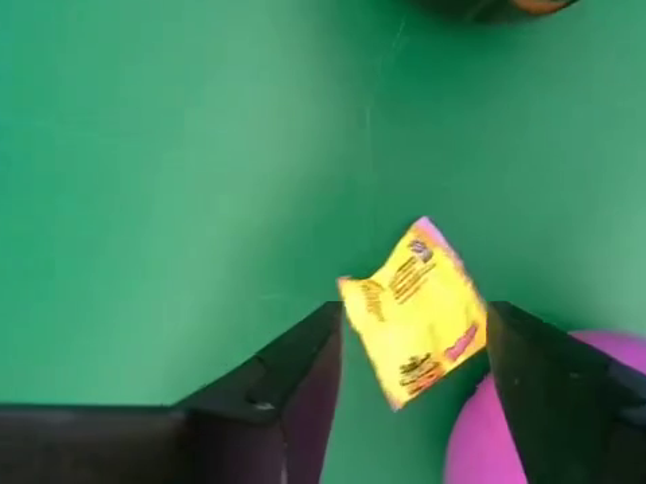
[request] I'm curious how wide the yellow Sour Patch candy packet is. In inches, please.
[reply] 2.5 inches
